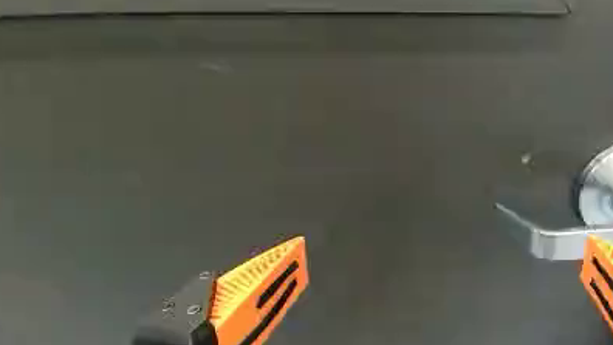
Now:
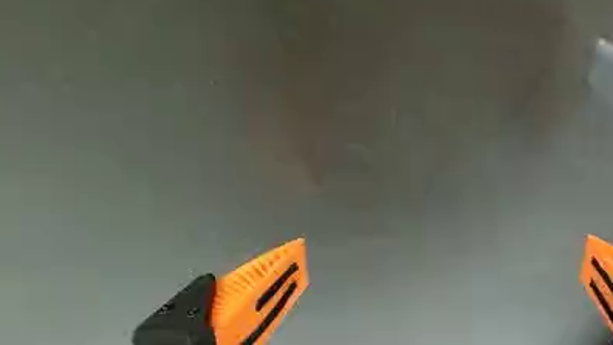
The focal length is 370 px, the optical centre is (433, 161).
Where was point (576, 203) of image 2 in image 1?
[516, 282]
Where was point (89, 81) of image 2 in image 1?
[285, 204]
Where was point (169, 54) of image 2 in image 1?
[323, 193]
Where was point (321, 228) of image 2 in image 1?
[364, 294]
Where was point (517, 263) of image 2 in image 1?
[488, 335]
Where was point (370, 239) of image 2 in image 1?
[392, 305]
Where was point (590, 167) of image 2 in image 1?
[518, 256]
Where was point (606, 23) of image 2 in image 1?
[504, 182]
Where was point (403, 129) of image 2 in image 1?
[416, 230]
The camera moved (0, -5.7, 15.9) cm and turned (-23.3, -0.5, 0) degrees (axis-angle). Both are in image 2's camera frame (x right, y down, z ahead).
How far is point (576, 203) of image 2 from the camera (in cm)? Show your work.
Match in image 1: (516, 282)
Lens distortion: small
Without the rotation = (516, 282) rotated by (23.3, 0.5, 0) degrees = (516, 127)
Disparity in y = 127 - 203 = -76 px
Pixels from centre = 127 - 161 = -34 px
Depth = (focal length * move down - pixels from centre * move ahead) / disparity = (370 * (-5.7) - (-34) * 15.9) / (-76) = (-2109 - (-540.6)) / (-76) = -1568.4 / (-76) = 20.6 cm
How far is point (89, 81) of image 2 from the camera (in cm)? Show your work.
Match in image 1: (285, 204)
Lens distortion: small
Without the rotation = (285, 204) rotated by (23.3, 0.5, 0) degrees = (283, 50)
Disparity in x = 283 - 89 = 194 px
Pixels from centre = 283 - 433 = -150 px
Depth = (focal length * move right - pixels from centre * move ahead) / disparity = (370 * 0 - (-150) * 15.9) / 194 = (0 - (-2385)) / 194 = 2385 / 194 = 12.3 cm
